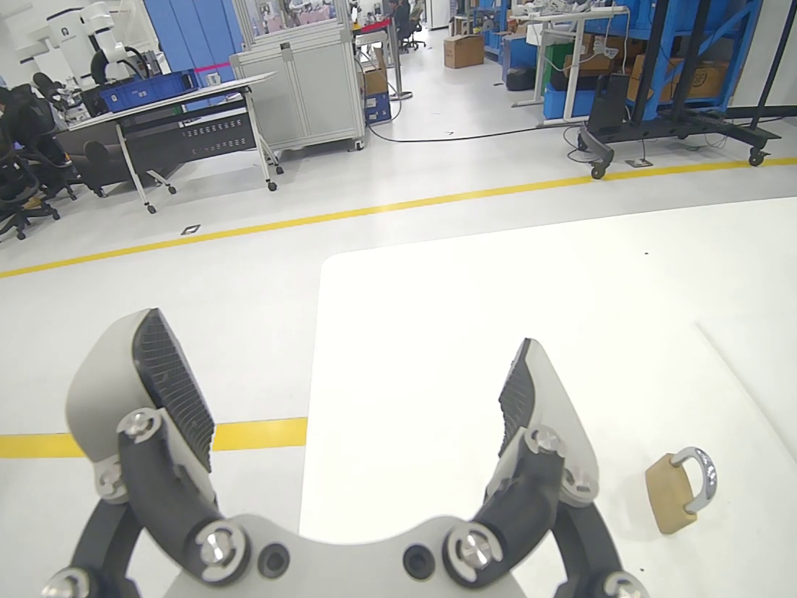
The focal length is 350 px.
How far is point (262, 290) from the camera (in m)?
1.760
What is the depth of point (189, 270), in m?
2.026
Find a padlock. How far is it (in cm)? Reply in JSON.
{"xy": [679, 493], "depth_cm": 21.0}
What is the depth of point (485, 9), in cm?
497.4
